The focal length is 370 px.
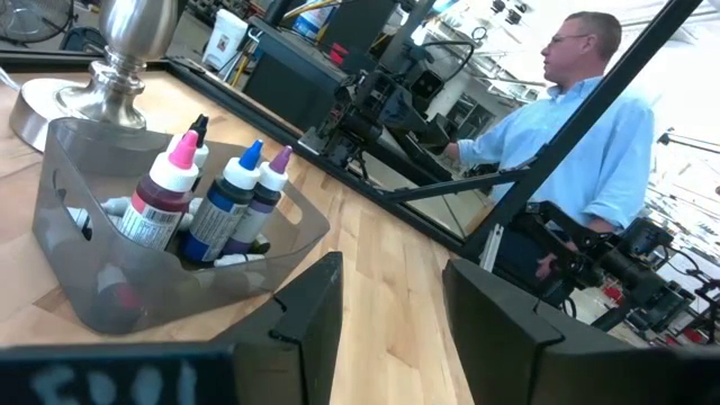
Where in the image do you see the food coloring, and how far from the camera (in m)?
(214, 208), 0.260 m

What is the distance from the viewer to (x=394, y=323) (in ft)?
1.097

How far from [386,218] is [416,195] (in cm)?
14.5

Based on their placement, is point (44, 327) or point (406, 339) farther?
point (406, 339)

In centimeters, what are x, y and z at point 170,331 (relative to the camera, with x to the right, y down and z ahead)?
(-11.4, 7.4, 21.4)

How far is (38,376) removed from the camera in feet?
0.114

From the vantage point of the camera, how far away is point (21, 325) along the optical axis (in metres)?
0.174

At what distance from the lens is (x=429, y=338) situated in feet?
1.135

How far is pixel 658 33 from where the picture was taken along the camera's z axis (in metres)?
0.560

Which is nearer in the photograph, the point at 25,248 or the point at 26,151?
the point at 25,248

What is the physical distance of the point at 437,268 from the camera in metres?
0.468

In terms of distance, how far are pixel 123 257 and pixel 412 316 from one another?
0.847 ft

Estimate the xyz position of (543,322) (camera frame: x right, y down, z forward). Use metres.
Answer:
(0.033, 0.021, 0.066)

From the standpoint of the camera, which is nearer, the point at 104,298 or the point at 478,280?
the point at 478,280

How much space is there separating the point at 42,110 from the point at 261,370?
0.359 metres

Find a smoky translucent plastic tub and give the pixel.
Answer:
(78,264)

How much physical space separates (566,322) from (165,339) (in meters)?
0.215

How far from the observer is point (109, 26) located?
0.325 m

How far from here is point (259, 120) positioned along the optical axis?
604 mm
